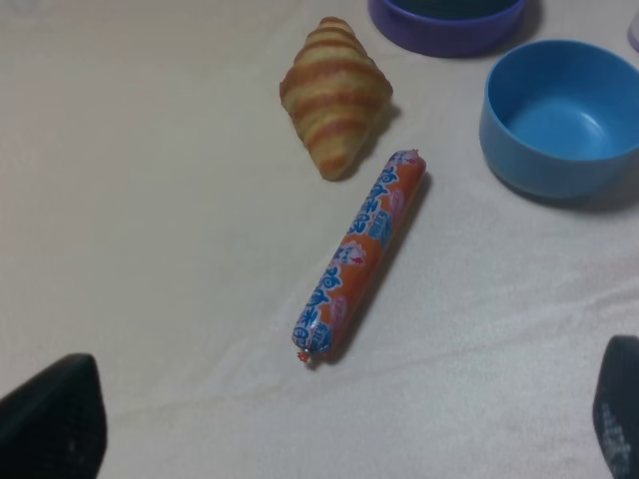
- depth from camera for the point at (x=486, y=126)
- 42.6 cm
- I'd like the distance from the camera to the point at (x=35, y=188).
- 45.2 cm
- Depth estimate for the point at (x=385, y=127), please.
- 47.7 cm
